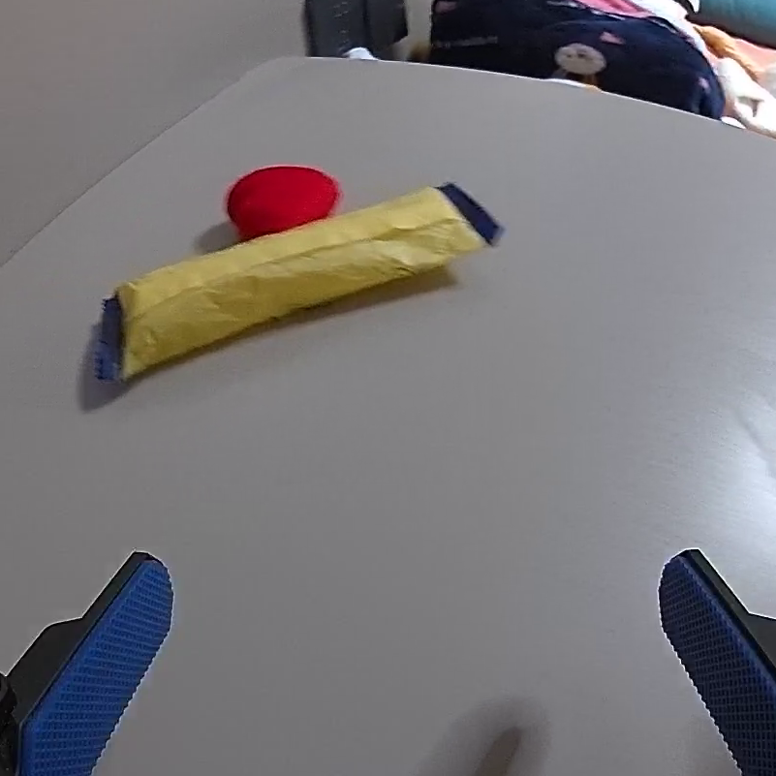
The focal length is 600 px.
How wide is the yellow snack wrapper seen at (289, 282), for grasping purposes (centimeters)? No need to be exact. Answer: Somewhere near 3 cm.
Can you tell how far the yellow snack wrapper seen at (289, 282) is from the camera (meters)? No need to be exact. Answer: Depth: 0.20 m.
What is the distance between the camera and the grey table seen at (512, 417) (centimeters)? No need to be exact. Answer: The grey table seen at (512, 417) sits about 18 cm away.
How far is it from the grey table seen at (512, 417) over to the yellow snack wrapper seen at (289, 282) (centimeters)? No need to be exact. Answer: 9 cm
